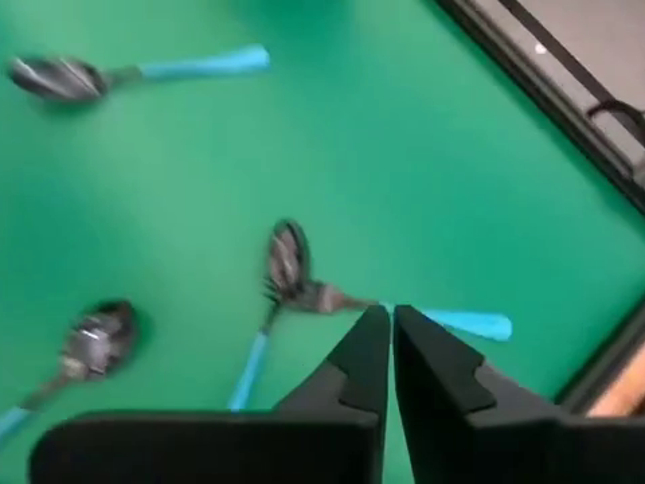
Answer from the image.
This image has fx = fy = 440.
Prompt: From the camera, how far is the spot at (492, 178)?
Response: Roughly 39.8 centimetres.

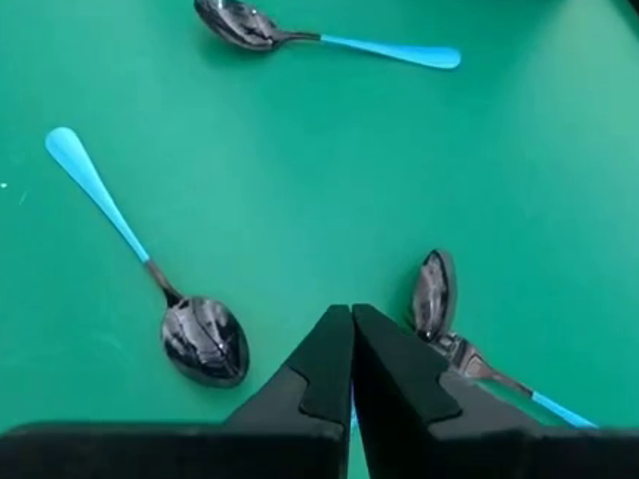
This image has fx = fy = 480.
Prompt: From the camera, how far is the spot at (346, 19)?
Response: Roughly 37.5 centimetres.

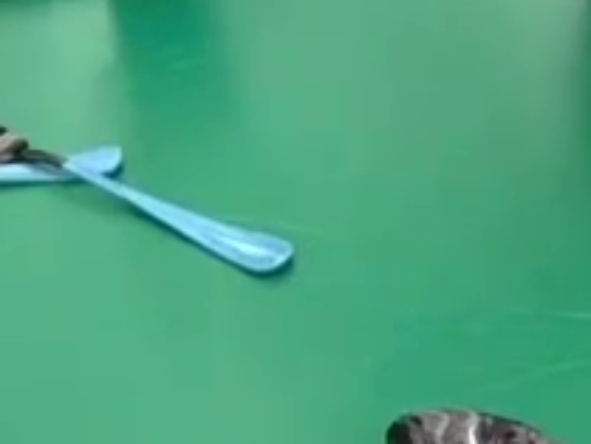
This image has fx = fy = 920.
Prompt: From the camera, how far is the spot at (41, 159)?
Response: Roughly 40.1 centimetres.

